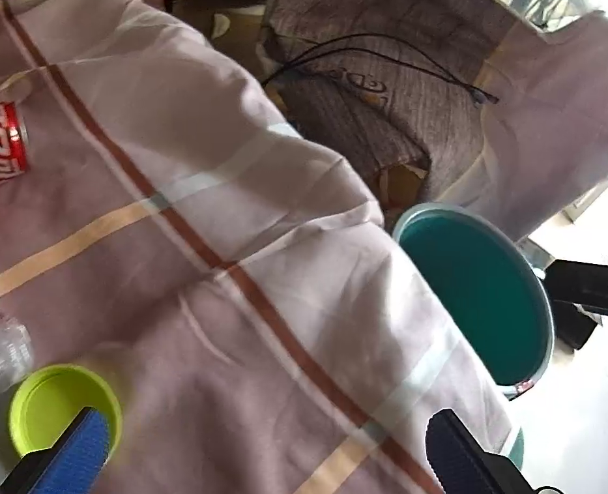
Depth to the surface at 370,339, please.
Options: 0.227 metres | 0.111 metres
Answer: 0.227 metres
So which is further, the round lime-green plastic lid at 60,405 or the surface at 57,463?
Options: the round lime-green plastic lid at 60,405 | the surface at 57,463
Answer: the round lime-green plastic lid at 60,405
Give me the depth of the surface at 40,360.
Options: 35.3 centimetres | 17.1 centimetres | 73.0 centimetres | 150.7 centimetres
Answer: 17.1 centimetres
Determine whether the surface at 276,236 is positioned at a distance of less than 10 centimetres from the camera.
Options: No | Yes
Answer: No
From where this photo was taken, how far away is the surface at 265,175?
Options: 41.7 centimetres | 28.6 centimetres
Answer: 28.6 centimetres
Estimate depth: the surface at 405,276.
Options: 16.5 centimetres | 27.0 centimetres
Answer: 27.0 centimetres
